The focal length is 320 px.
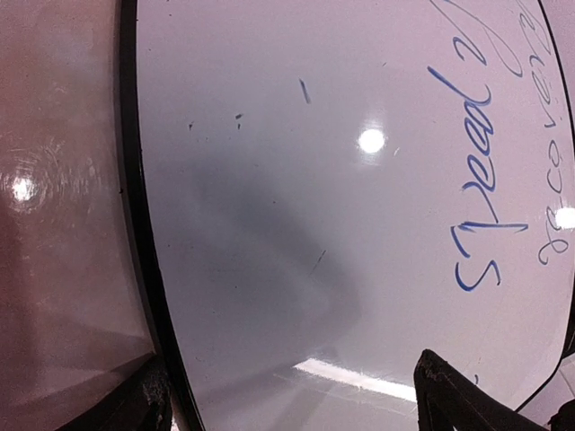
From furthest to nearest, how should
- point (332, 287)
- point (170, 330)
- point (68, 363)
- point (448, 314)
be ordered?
1. point (448, 314)
2. point (332, 287)
3. point (170, 330)
4. point (68, 363)

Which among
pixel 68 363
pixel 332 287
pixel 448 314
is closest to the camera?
pixel 68 363

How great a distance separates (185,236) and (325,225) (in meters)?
0.050

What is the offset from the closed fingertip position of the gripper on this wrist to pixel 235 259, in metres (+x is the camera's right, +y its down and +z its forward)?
(-0.019, -0.036, 0.010)

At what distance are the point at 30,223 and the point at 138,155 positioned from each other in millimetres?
40

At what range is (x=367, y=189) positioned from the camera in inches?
4.82

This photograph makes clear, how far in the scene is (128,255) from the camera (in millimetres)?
89

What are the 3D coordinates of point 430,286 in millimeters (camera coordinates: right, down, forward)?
(68, 34, 139)

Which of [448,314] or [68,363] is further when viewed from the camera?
[448,314]

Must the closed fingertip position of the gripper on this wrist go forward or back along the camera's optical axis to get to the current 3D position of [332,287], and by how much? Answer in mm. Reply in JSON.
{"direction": "forward", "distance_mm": 24}

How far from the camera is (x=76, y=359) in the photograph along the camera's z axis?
0.236ft

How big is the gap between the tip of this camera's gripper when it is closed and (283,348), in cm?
1.5

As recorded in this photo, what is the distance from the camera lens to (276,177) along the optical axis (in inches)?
4.22

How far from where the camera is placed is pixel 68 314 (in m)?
0.072

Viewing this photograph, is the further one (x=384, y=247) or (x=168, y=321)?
(x=384, y=247)

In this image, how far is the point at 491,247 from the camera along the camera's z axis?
6.26 inches

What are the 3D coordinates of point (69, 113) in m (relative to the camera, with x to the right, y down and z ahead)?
(-0.063, -0.030, 0.074)

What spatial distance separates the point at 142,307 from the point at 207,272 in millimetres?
25

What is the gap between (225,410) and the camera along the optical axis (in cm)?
9.9

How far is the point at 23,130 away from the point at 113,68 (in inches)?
1.40

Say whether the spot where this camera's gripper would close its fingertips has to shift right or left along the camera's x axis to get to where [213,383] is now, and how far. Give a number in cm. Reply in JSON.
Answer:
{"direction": "left", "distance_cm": 2.7}

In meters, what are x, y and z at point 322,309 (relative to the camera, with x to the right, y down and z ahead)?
(0.013, 0.035, 0.116)

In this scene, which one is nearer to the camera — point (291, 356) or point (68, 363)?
point (68, 363)

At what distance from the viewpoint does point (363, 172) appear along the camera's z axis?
4.77 inches

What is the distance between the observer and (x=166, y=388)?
0.292 ft

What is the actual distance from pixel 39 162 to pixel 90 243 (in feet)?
0.091

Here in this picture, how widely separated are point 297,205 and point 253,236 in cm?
1.9
